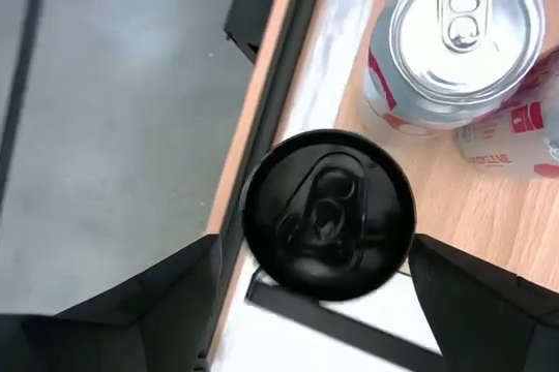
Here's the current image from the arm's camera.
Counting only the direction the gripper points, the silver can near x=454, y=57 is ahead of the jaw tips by 3.6cm.
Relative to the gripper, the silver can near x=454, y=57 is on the right.
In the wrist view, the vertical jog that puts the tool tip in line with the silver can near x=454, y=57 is 5.9cm up.
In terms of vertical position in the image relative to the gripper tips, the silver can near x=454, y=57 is further up.
